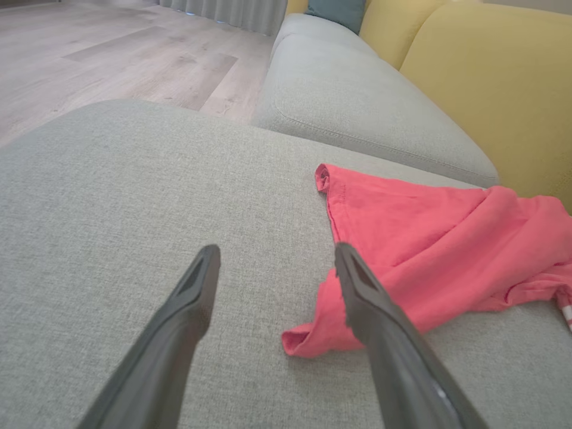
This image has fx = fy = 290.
Of the small yellow back cushion seen at column 386, row 26 and the large yellow back cushion seen at column 538, row 89, which one is farther from the camera?
The small yellow back cushion
I'm checking: the point at column 17, row 193 further than 15 cm from the camera? Write 1 for yes and 0 for no.
1
dist the small yellow back cushion seen at column 386, row 26 to the large yellow back cushion seen at column 538, row 89, in centimeters?
Approximately 137.8 cm
The point at column 308, row 85 vs the point at column 78, row 210: is the first one farther from the camera? Write 1 for yes and 0 for no.
1
